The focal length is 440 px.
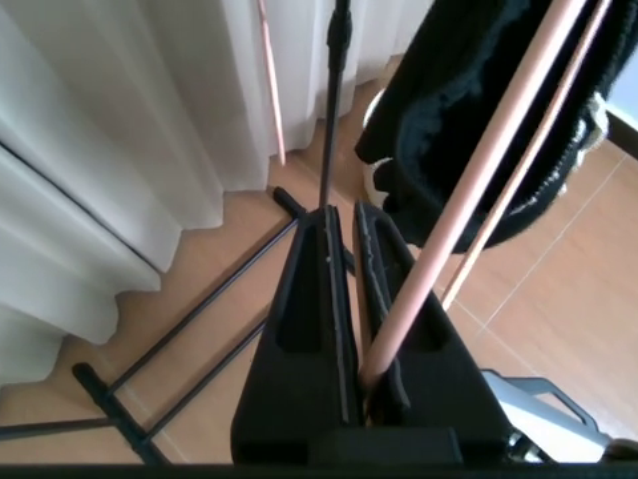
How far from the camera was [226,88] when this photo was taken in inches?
33.09

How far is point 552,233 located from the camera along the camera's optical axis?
134.8cm

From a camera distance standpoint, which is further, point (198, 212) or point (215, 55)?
point (198, 212)

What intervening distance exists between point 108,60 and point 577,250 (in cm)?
133.9

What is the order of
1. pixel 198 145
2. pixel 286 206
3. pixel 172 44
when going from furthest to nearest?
1. pixel 286 206
2. pixel 198 145
3. pixel 172 44

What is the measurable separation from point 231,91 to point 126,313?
28.07 inches

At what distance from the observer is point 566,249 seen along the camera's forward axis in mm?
1330

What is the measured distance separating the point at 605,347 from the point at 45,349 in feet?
4.889

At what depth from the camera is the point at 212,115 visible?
2.911 feet

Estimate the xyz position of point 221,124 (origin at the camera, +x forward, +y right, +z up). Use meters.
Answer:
(0.923, -0.210, 0.247)

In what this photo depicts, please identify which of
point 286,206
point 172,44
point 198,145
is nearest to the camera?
point 172,44

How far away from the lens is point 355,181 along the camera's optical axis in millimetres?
1380

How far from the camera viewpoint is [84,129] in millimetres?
676

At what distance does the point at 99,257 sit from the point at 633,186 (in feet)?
5.224

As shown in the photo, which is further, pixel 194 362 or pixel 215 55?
pixel 194 362

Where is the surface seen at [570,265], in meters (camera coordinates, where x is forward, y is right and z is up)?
(1.309, 0.758, -0.078)

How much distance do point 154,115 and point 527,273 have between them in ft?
3.636

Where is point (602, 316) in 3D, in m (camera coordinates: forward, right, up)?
(1.253, 0.818, -0.221)

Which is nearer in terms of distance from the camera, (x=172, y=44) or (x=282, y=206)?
(x=172, y=44)

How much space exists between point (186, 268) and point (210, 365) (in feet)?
0.947

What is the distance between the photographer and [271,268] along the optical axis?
1265mm

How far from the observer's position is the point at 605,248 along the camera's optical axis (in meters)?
1.332

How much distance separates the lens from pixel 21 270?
78.0cm
